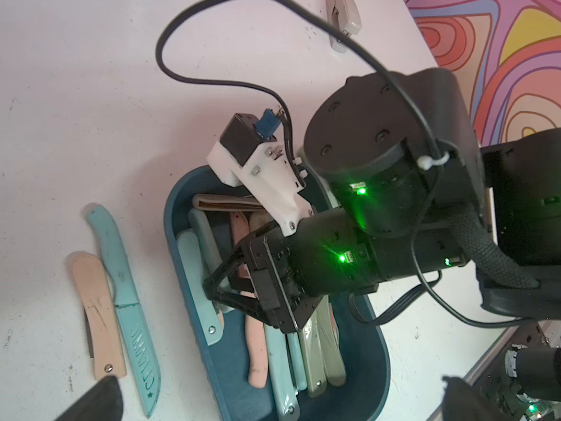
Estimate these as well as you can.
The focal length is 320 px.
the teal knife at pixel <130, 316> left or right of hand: left
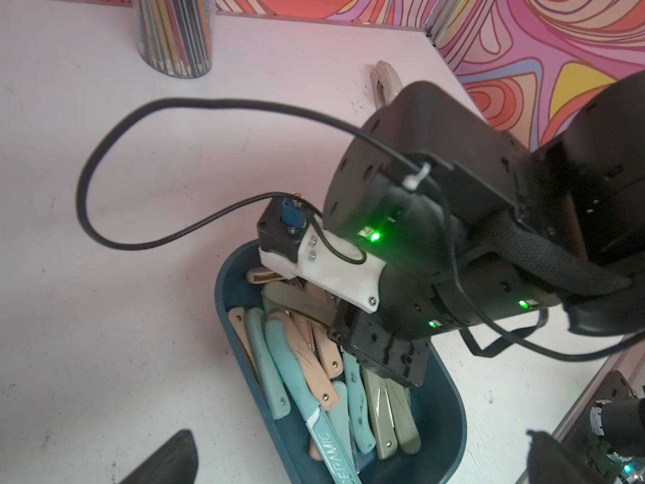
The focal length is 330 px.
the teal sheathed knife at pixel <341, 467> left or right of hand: left
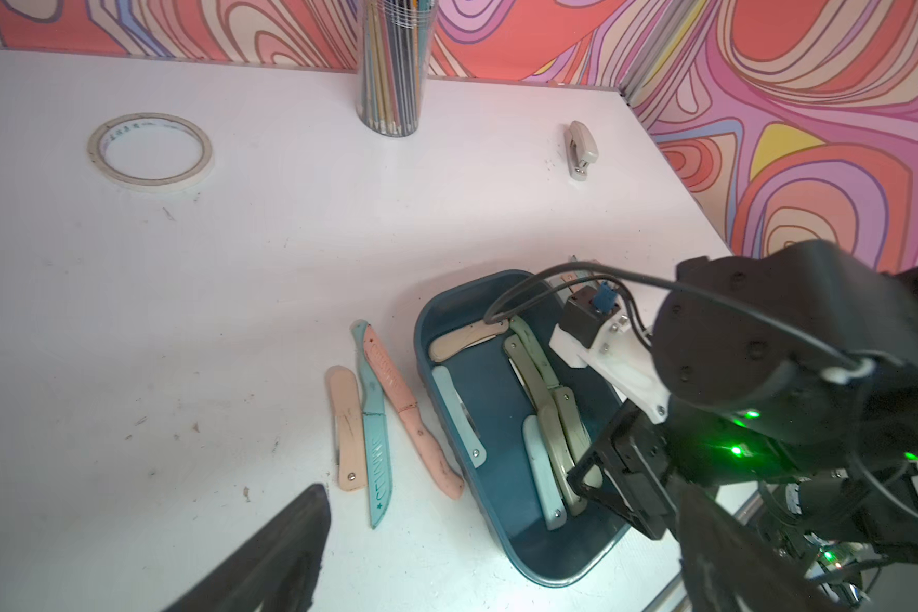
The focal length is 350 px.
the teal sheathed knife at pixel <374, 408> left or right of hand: left
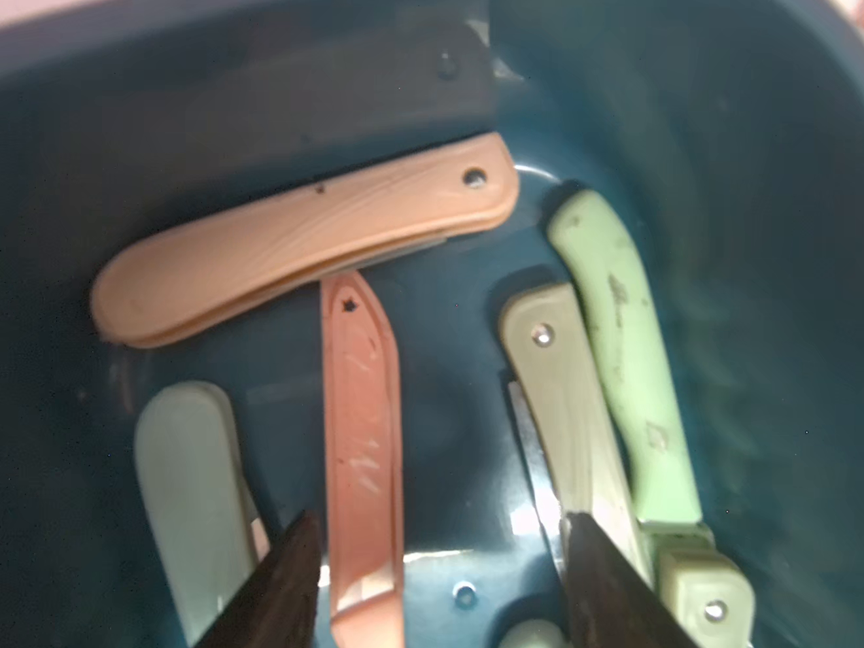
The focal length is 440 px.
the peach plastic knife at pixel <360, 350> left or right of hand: left
